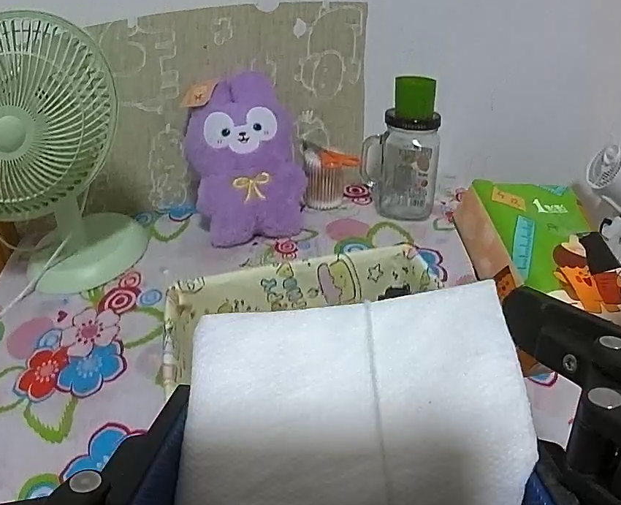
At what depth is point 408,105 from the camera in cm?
51.8

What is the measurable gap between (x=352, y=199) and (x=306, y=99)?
6.27 inches

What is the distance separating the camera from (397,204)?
57.9 cm

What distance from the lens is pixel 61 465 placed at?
0.932 feet

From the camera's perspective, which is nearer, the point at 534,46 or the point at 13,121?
the point at 13,121

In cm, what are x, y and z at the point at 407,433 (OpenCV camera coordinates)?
(1.9, 3.6, 8.2)

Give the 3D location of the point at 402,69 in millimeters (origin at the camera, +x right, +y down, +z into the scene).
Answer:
(133, -272, 617)

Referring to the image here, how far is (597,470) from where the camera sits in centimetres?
6.1

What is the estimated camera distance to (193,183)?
64.2 cm

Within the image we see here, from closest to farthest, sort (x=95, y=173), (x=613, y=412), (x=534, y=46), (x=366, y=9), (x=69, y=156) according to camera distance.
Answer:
1. (x=613, y=412)
2. (x=69, y=156)
3. (x=95, y=173)
4. (x=366, y=9)
5. (x=534, y=46)

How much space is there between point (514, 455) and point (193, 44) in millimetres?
595

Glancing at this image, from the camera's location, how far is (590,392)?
0.217 feet

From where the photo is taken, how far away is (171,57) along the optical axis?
540 mm

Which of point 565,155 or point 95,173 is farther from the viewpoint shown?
point 565,155

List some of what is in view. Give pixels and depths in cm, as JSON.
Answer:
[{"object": "purple plush", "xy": [247, 166], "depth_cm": 52.0}, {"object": "green fan", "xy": [20, 158], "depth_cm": 34.7}, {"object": "yellow cartoon-print fabric box", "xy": [276, 283], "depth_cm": 33.4}, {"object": "green lid", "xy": [414, 97], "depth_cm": 51.1}]

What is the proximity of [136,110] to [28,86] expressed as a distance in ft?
0.81

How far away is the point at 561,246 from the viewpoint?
0.14 metres

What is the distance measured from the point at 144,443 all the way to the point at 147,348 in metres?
0.34
